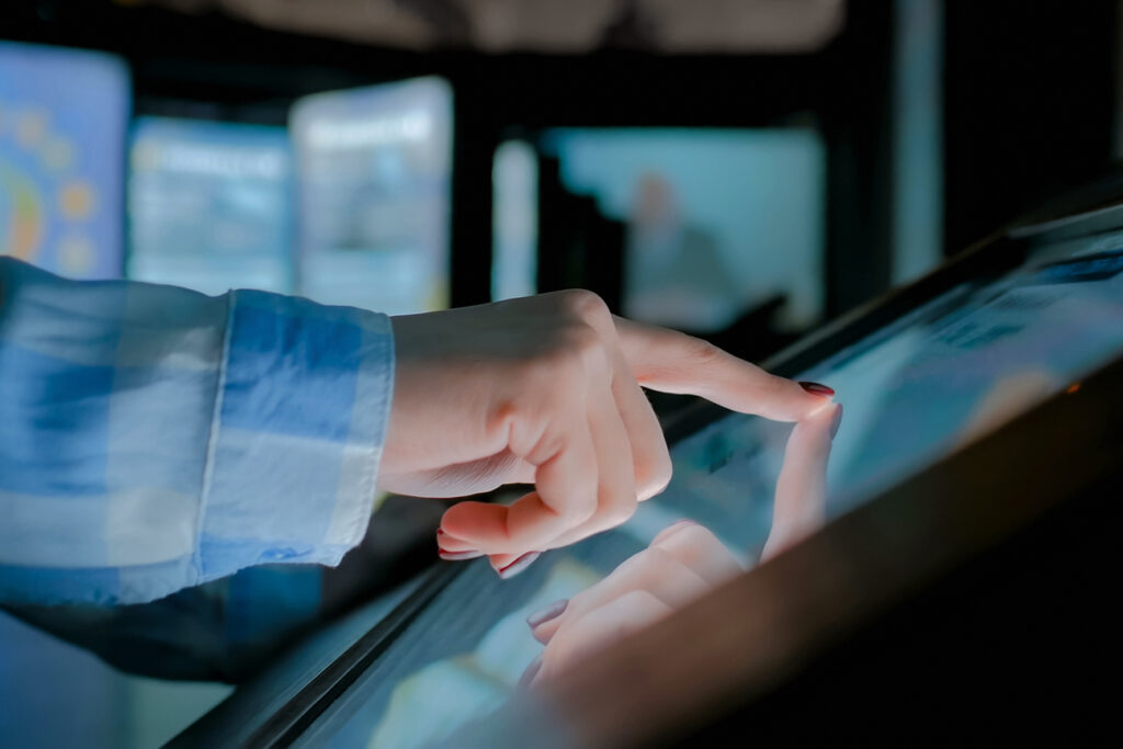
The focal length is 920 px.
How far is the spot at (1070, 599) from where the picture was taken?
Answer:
10.9 inches
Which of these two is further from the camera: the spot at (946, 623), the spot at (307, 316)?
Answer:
the spot at (307, 316)
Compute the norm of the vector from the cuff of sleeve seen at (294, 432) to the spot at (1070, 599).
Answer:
10.5 inches
